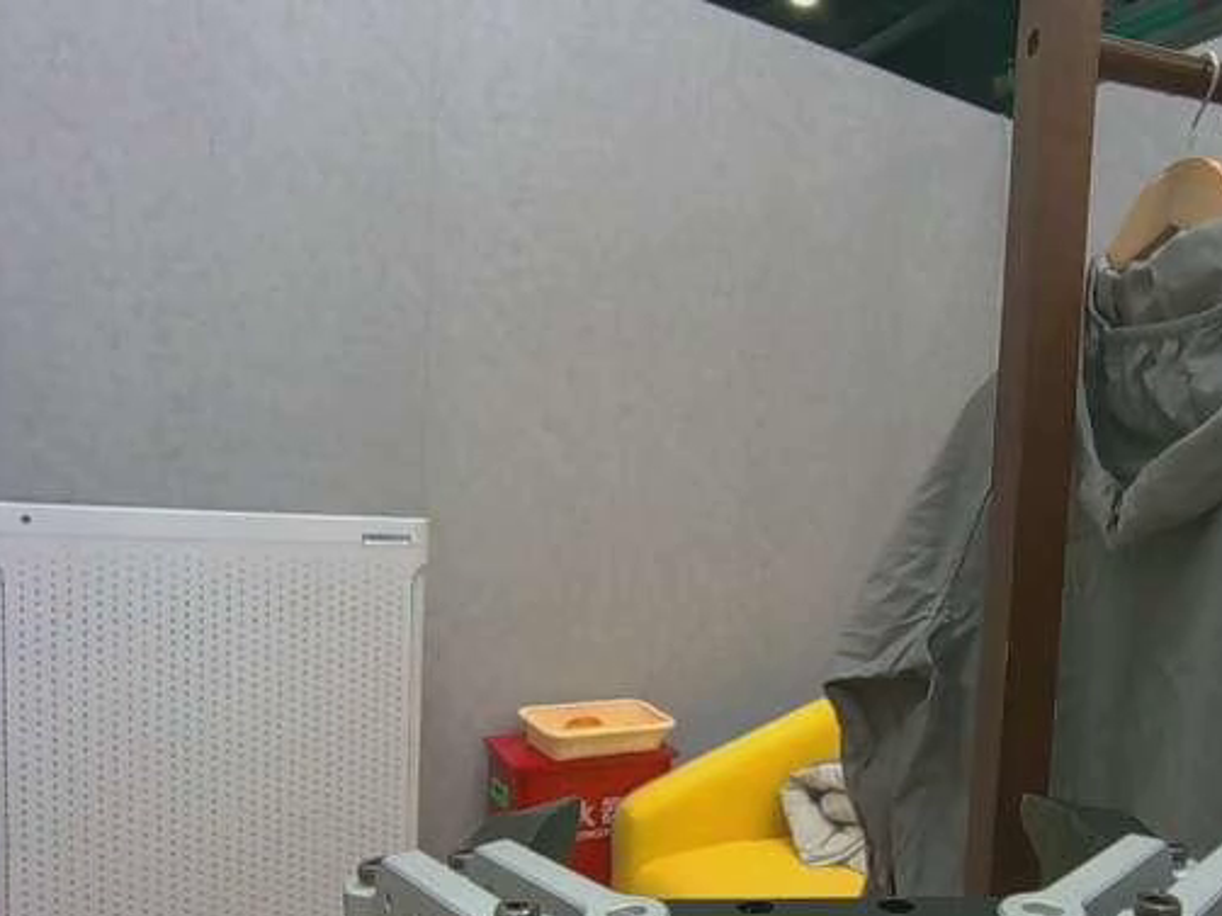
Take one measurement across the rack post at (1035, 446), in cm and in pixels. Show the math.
Physical size ~ 4.5 cm
Edges: (995, 444), (1071, 449)
Size in the image = sqrt((1071 - 995)**2 + (449 - 444)**2) = 76 px
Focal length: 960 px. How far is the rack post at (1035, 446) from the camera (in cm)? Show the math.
Depth = focal length * physical size / size in the image = 960 * 4.5 / 76 = 56.8 cm
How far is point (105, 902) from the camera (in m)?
1.309
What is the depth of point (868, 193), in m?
2.336
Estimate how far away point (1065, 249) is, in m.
0.574
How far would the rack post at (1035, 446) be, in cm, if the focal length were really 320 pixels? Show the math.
Depth = focal length * physical size / size in the image = 320 * 4.5 / 76 = 18.9 cm
